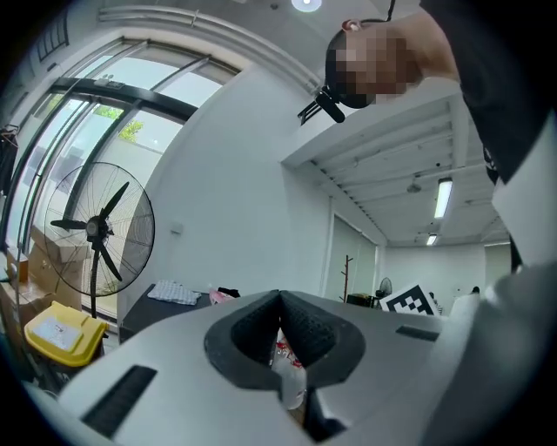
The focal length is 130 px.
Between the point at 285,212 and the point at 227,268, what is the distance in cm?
95.1

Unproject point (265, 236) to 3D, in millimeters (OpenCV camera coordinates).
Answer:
(-161, 148, 1471)

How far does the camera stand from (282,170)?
1.708 meters

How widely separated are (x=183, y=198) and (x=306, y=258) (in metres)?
1.657

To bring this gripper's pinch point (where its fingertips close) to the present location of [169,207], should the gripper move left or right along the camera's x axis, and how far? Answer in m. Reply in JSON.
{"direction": "left", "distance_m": 0.955}

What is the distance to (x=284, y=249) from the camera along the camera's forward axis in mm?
1604

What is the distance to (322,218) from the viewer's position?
210.1 centimetres

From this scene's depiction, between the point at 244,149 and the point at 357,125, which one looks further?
the point at 244,149

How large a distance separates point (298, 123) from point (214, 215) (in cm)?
217.3

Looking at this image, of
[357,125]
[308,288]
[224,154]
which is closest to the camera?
[357,125]

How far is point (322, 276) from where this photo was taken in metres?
1.993

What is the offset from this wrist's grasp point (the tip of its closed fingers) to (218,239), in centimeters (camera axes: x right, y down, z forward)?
(-57.9, 10.3, 106.5)

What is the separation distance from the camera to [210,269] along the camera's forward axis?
1.098 metres

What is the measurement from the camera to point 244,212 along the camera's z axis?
4.456 ft

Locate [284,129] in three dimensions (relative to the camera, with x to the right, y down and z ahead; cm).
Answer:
(7.8, -149.9, 182.8)

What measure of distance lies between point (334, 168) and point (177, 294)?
252.0 cm

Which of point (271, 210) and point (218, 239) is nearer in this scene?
point (218, 239)

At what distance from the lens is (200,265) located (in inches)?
41.40

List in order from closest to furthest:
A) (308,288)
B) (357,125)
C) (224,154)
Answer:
(357,125)
(224,154)
(308,288)

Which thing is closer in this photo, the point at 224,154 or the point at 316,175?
the point at 224,154

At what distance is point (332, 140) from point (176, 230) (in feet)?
5.844

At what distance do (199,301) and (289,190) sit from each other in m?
1.556

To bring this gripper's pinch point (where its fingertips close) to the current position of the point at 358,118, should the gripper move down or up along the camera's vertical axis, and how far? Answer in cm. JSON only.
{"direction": "up", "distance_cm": 103.2}

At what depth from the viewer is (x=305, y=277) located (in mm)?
1784

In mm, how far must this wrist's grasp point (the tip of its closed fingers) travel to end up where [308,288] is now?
1964

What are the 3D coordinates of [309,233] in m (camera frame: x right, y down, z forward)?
(0.441, 0.153, 1.887)

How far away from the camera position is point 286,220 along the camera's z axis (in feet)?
5.475
